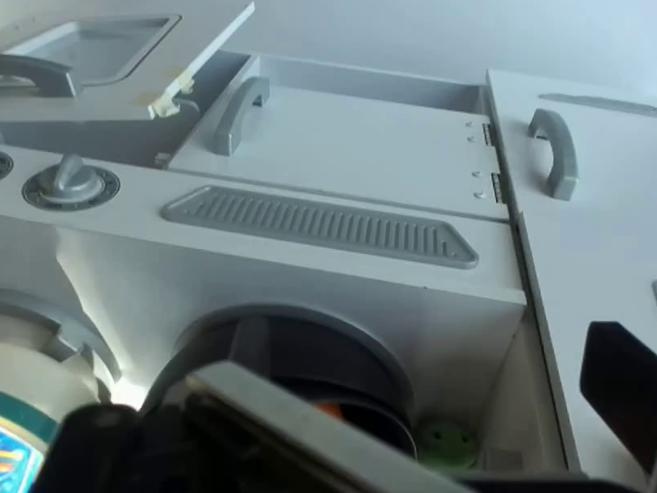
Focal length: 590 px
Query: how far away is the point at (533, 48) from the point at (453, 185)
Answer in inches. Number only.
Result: 12.8
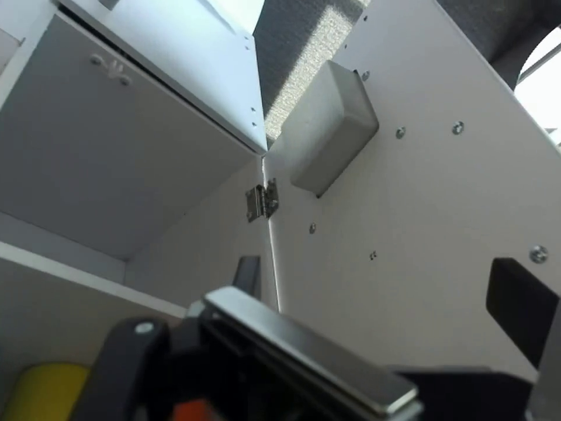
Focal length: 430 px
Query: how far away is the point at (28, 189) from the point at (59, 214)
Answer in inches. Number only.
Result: 1.9
